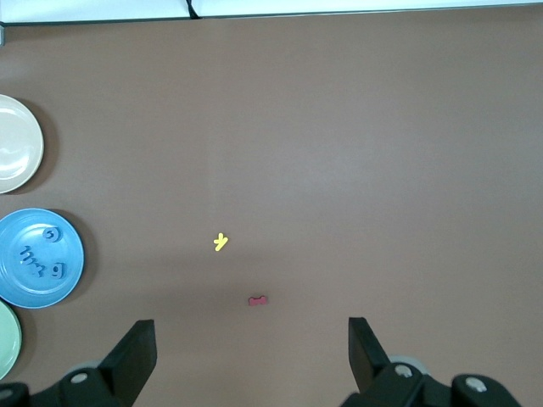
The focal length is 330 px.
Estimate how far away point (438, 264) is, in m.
0.661
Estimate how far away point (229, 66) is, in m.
0.661
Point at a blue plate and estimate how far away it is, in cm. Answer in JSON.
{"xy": [42, 258], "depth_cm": 66.0}
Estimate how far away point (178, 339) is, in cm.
66.5
